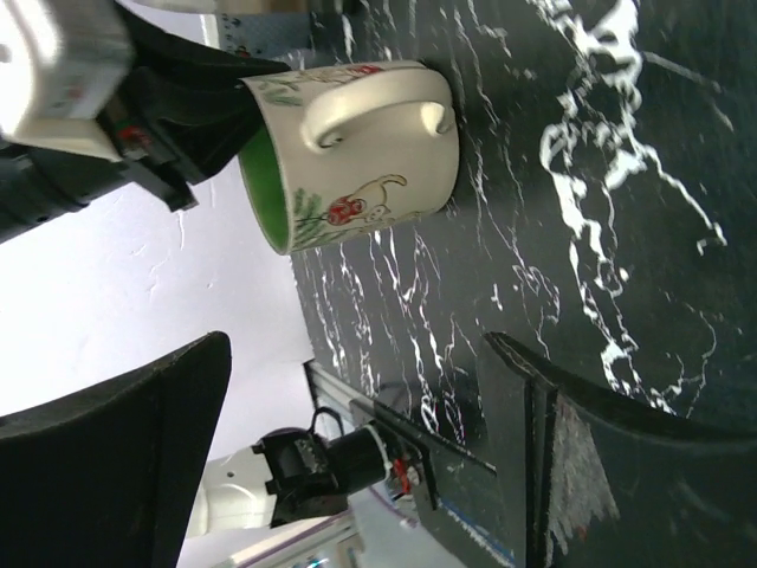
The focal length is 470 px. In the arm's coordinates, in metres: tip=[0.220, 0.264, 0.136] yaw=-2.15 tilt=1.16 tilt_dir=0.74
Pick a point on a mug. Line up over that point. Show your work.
Mug: pixel (368, 142)
Spot straight below the gripper: (629, 254)
Error right in the image ~ -0.124 m
Error up in the image ~ 0.014 m
Image right, in the arm's axes = (cos(yaw), sin(yaw)) = (cos(-2.15), sin(-2.15)) = (-0.547, -0.837)
Image up, in the arm's axes = (-sin(yaw), cos(yaw)) = (0.837, -0.547)
Move = error right * image right + error up * image up = -0.124 * (-0.547, -0.837) + 0.014 * (0.837, -0.547) = (0.080, 0.096) m
Target = tip + move = (0.220, 0.264) + (0.080, 0.096) = (0.300, 0.360) m
Length of the move = sqrt(0.080**2 + 0.096**2) = 0.125 m
Lined up to begin with (within 0.02 m)? 0.125 >= 0.02, so no
